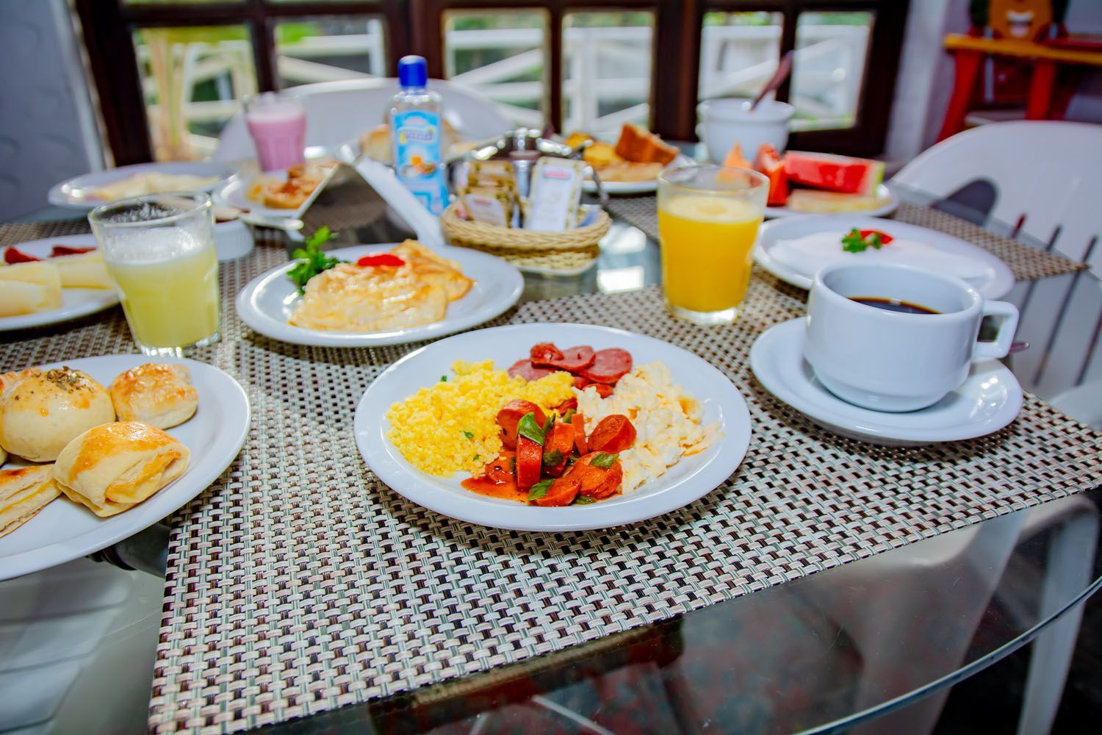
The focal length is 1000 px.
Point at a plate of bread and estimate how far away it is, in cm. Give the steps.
Position in the image: (137, 183)
Edges: (46, 196), (233, 170)
Span in the image = √((233 − 46)² + (196 − 170)²) = 189 px
Actual span ≈ 19.0 cm
Depth = focal length × actual span / span in the image = 1000 × 19.0 / 189 = 100.5 cm
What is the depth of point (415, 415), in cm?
54.9
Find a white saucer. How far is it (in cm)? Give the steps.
Position in the image: (879, 425)
Edges: (751, 368), (1011, 421)
Span in the image = √((1011 − 751)² + (421 − 368)²) = 265 px
Actual span ≈ 15.4 cm
Depth = focal length × actual span / span in the image = 1000 × 15.4 / 265 = 58.1 cm
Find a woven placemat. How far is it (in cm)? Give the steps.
Position in the image: (906, 214)
Edges: (608, 204), (1084, 264)
Span in the image = √((1084 − 608)² + (264 − 204)²) = 480 px
Actual span ≈ 43.4 cm
Depth = focal length × actual span / span in the image = 1000 × 43.4 / 480 = 90.4 cm
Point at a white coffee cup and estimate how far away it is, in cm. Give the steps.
Position in the image: (898, 339)
Edges: (808, 334), (1013, 334)
Span in the image = 1013 − 808 = 205 px
Actual span ≈ 11.6 cm
Depth = focal length × actual span / span in the image = 1000 × 11.6 / 205 = 56.6 cm
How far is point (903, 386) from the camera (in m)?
0.561
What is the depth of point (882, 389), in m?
0.565
